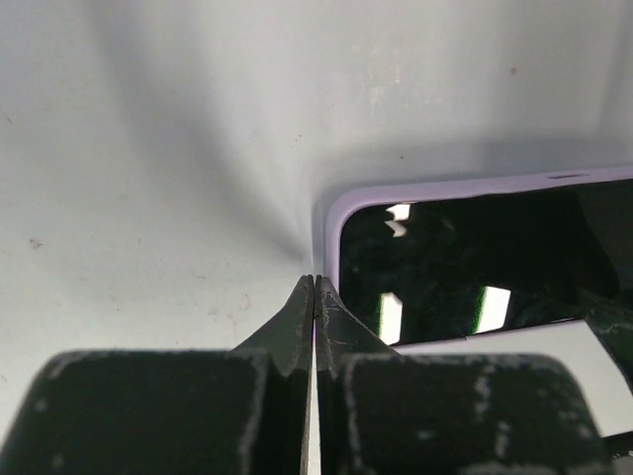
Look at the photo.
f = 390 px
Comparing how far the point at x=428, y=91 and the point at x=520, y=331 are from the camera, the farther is the point at x=520, y=331.
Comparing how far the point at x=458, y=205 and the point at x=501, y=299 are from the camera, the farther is the point at x=501, y=299.
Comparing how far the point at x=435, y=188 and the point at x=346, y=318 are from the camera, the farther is the point at x=435, y=188.
